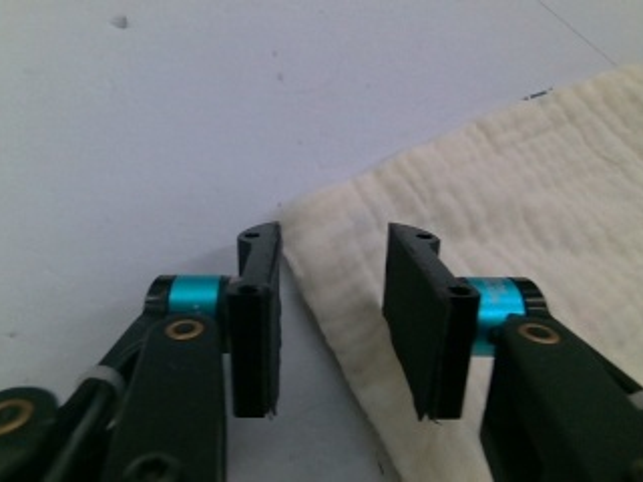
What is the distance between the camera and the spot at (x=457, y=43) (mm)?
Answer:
Approximately 187 millimeters.
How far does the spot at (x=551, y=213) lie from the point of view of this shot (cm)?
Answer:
14.9 centimeters, roughly.
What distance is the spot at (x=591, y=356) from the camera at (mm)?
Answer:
That's 67 millimeters.
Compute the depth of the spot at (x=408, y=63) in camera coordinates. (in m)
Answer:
Approximately 0.172 meters.
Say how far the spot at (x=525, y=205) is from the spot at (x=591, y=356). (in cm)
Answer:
That's roughly 9.0 centimeters.
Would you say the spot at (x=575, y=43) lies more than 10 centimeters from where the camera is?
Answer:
Yes
